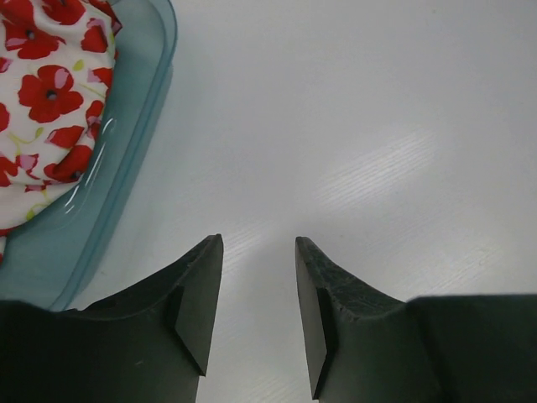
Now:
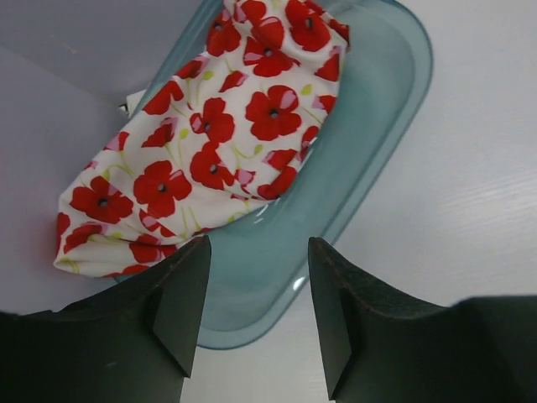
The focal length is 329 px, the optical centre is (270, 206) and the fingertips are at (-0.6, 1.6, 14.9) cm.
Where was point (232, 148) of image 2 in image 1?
[9, 136]
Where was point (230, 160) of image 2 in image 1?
[9, 149]
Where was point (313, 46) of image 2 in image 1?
[70, 21]
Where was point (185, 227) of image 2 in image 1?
out of view
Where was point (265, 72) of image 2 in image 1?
[31, 55]
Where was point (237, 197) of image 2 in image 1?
[32, 189]
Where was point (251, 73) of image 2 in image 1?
[15, 57]
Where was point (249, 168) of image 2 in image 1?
[31, 152]
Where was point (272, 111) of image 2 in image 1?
[48, 92]
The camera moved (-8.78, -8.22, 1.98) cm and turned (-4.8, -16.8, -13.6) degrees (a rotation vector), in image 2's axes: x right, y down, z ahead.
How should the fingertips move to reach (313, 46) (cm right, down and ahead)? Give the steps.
Match in image 1: (70, 21)
Lens distortion: small
With the camera's turn undone = (70, 21) rotated by (4.8, 16.8, 13.6) degrees = (225, -24)
Shift in x = 225 - 313 = -88 px
Pixels from centre = 225 - 270 = -45 px
Depth = (focal length · move right - pixels from centre · move ahead) / shift = (329 · (-8.78) - (-45) · 1.98) / (-88) = (-2888.62 - (-89.1)) / (-88) = -2799.52 / (-88) = 31.8 cm
Right of the camera = (x - centre x) · depth / focal length = (313 - 270) · 31.8 / 329 = 4.2 cm
Down from the camera = (y - centre y) · depth / focal length = (46 - 206) · 31.8 / 329 = -15.5 cm
From the fingertips = (right, down, depth) - fingertips = (4.2, -15.5, 31.8) - (-0.6, 1.6, 14.9) = (4.8, -17.1, 16.9) cm
Between the fingers? no
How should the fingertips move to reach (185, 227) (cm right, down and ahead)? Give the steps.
Match in image 1: out of view, so can't triangulate
Depth by eye ≈ 36.7 cm
Right of the camera = (x - centre x) · depth / focal length = (185 - 270) · 36.7 / 329 = -9.5 cm
Down from the camera = (y - centre y) · depth / focal length = (227 - 206) · 36.7 / 329 = 2.3 cm
From the fingertips = (right, down, depth) - fingertips = (-9.5, 2.3, 36.7) - (-0.6, 1.6, 14.9) = (-8.9, 0.7, 21.8) cm
Between the fingers? no
